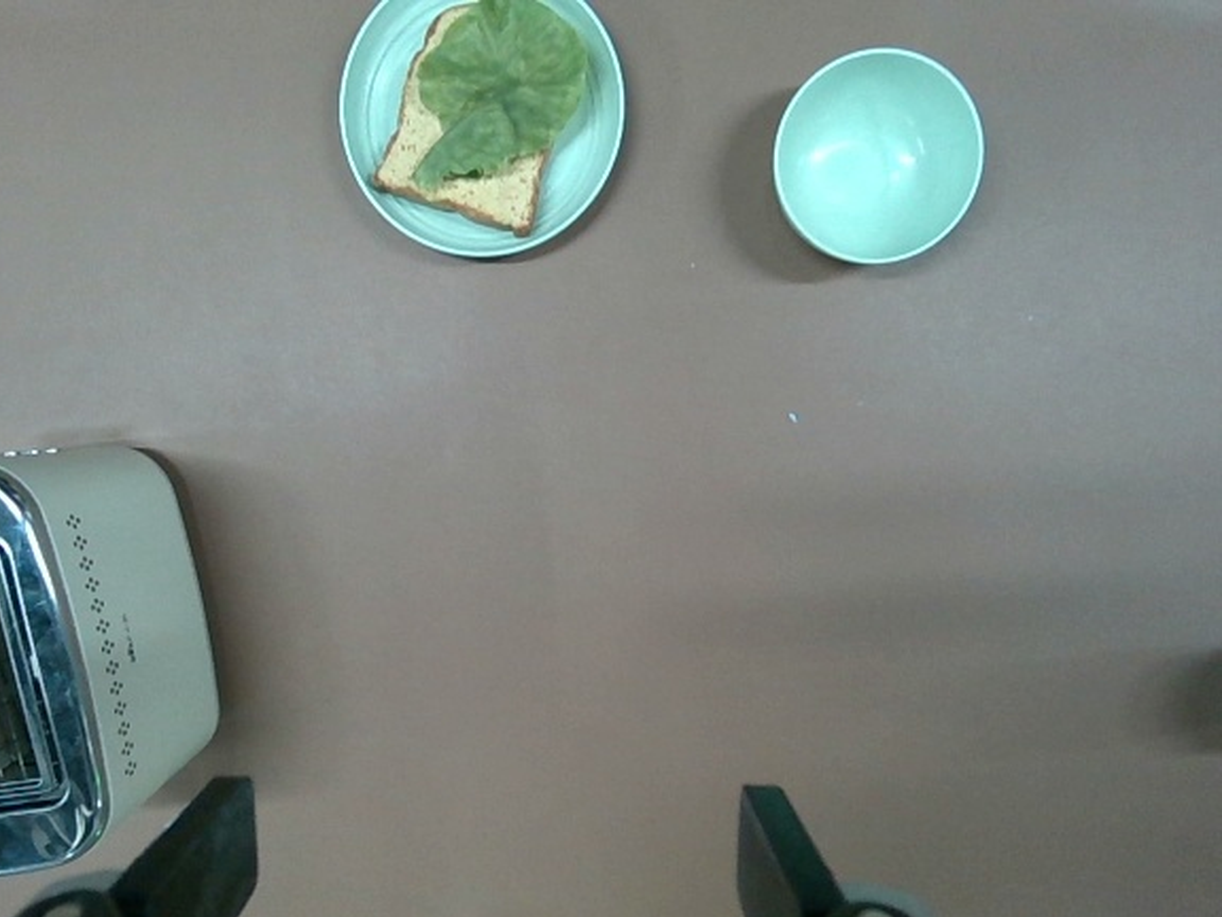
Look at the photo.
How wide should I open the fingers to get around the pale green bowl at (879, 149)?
Around 13.5 centimeters
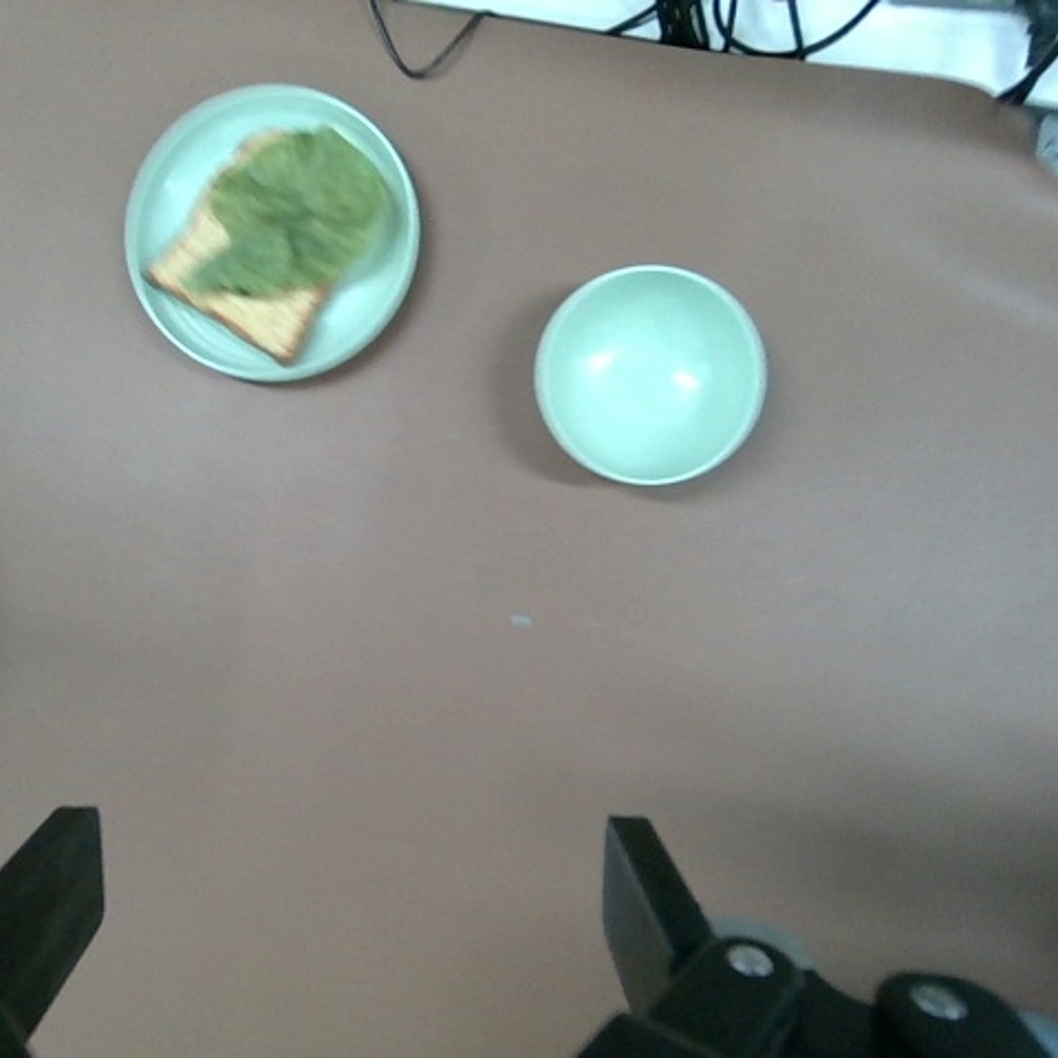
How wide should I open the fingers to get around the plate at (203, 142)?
Around 20.3 centimeters
